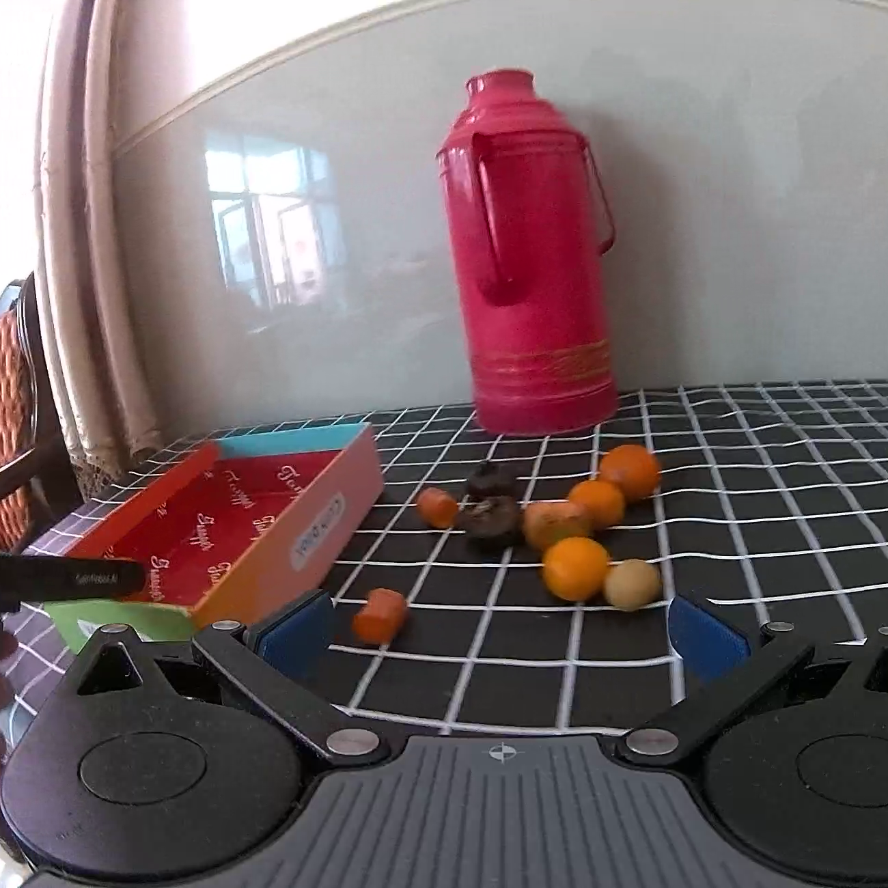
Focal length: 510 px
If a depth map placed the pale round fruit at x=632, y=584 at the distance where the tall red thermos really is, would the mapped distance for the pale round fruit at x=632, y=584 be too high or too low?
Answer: too high
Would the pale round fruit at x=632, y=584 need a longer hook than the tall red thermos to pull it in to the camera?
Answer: no
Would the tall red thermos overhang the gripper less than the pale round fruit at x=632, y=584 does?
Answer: no
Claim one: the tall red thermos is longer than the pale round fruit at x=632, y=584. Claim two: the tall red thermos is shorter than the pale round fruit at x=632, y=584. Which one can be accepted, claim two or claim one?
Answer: claim one
